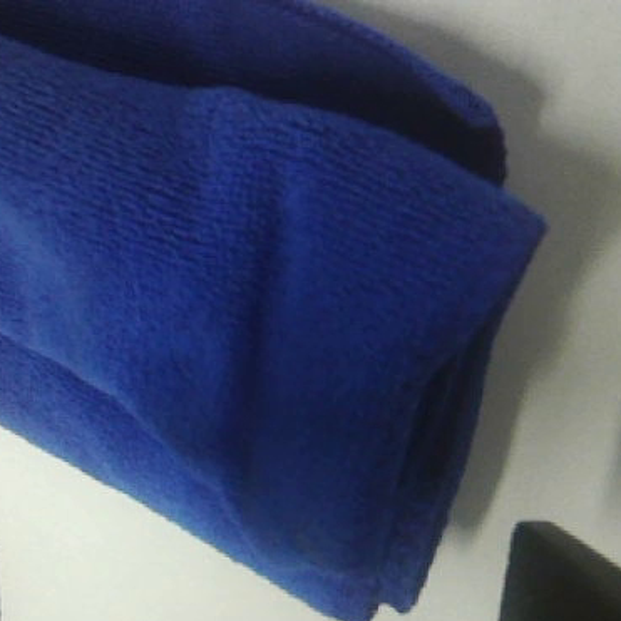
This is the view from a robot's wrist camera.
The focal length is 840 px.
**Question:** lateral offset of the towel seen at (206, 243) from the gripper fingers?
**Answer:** left 0.5 centimeters

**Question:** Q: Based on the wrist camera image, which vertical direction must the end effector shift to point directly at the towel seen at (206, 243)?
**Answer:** up

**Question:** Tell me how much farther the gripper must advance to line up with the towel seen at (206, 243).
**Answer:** 1.9 centimeters

